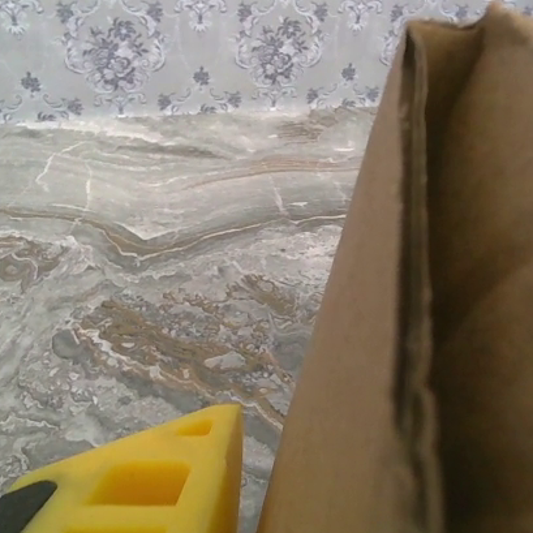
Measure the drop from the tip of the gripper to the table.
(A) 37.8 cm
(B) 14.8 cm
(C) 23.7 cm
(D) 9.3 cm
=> (D) 9.3 cm
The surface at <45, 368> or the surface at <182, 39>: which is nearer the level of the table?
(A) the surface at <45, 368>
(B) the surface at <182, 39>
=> (A) the surface at <45, 368>
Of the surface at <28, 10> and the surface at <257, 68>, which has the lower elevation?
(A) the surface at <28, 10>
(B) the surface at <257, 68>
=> (B) the surface at <257, 68>
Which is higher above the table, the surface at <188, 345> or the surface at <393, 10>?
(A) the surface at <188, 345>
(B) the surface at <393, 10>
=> (B) the surface at <393, 10>
